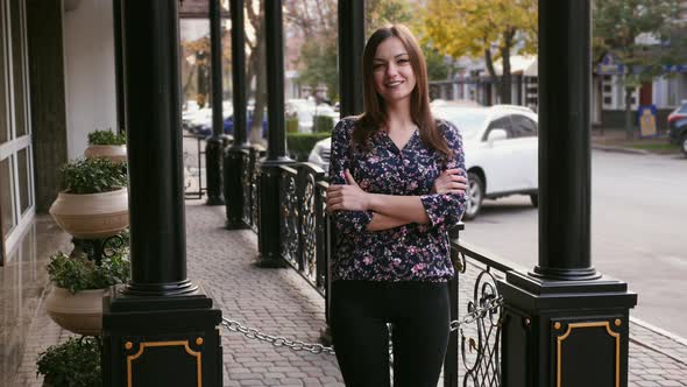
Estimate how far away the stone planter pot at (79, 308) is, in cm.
547.7
